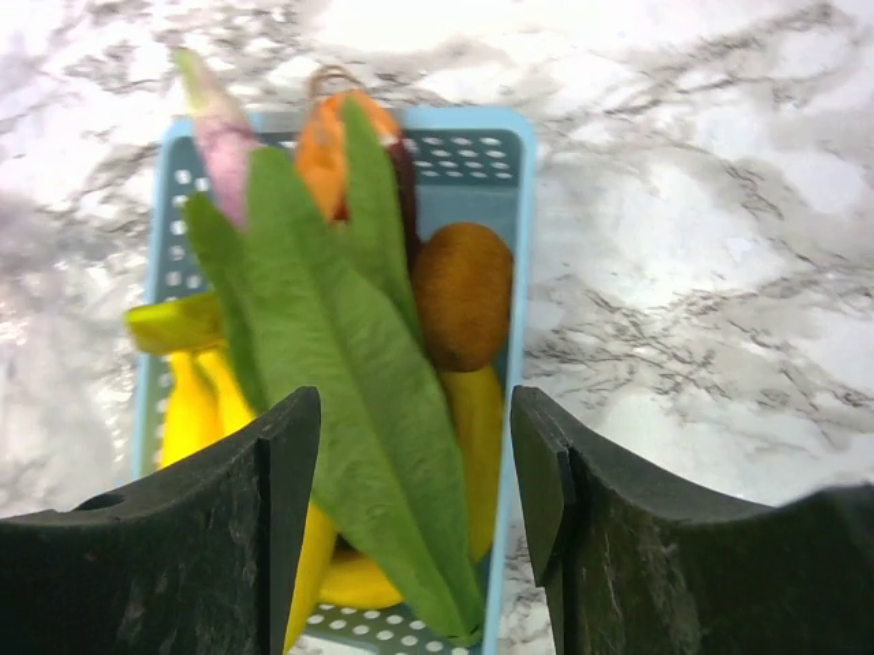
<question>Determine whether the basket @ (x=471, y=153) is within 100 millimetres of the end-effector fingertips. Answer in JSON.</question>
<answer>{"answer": false}</answer>
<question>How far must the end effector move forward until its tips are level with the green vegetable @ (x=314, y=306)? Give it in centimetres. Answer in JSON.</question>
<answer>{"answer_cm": 5.4}</answer>
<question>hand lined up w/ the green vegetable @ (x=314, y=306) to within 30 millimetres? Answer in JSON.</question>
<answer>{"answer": false}</answer>
